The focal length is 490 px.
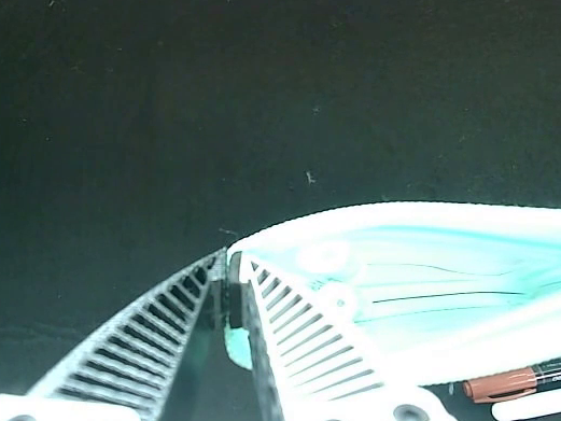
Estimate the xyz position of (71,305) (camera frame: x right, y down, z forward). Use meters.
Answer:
(-0.126, 0.057, 0.294)

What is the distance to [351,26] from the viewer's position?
29.4cm

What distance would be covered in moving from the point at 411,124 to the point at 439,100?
22 millimetres

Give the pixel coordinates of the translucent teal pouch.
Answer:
(449, 281)

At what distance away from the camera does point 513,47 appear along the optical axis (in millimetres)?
289

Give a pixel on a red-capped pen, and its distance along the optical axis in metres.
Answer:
(535, 376), 0.267 metres

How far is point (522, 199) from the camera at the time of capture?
28.6 cm

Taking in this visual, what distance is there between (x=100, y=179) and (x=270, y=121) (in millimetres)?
110

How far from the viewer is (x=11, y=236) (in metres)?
0.297

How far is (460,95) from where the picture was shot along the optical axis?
29.0 centimetres

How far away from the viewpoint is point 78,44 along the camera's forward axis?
301 millimetres

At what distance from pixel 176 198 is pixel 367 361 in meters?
0.215

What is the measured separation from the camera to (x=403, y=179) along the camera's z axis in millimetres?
290

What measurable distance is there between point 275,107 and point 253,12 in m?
0.060

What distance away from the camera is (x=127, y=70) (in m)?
0.299

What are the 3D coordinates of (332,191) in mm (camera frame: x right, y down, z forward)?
(31, -12, 291)
